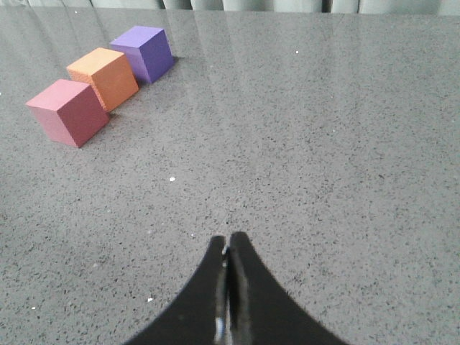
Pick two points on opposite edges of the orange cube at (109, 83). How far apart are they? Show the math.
Actual span ≈ 8.2 cm
Edge pixels: (89, 53), (122, 102)
Span in pixels = √((122 − 89)² + (102 − 53)²) = 59 px
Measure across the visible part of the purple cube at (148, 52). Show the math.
Actual span ≈ 8.2 cm
Edge pixels: (130, 29), (164, 72)
Span in pixels = √((164 − 130)² + (72 − 29)²) = 55 px
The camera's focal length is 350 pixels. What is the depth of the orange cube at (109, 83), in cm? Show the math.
Distance from the camera = focal length × actual span / span in pixels = 350 × 8.2 / 59 = 48.6 cm
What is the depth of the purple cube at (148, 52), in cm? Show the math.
Distance from the camera = focal length × actual span / span in pixels = 350 × 8.2 / 55 = 52.2 cm
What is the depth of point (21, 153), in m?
0.474
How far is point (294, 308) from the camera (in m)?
0.074
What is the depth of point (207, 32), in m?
0.646
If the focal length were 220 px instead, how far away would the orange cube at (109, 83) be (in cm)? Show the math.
Distance from the camera = focal length × actual span / span in pixels = 220 × 8.2 / 59 = 30.6 cm
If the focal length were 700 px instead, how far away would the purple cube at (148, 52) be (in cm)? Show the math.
Distance from the camera = focal length × actual span / span in pixels = 700 × 8.2 / 55 = 104.4 cm
